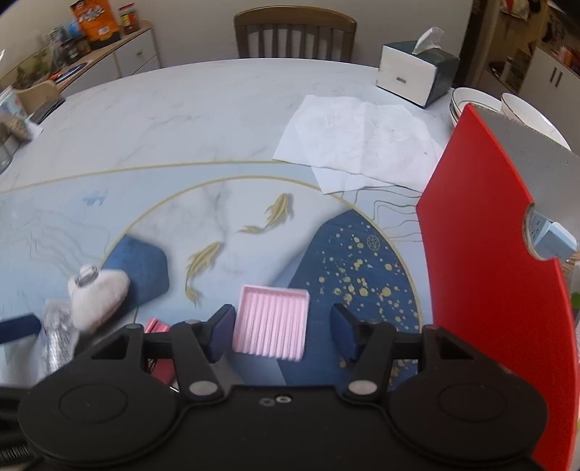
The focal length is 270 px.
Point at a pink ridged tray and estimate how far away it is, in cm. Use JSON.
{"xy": [272, 322], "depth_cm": 15.8}
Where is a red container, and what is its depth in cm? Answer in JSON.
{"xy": [497, 290], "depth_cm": 10.0}
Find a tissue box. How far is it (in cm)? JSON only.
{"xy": [413, 73], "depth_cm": 28.2}
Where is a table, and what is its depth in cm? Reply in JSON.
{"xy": [181, 120], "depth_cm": 28.9}
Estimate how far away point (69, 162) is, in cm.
26.4
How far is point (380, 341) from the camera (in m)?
0.08
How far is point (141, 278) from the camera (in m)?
0.18
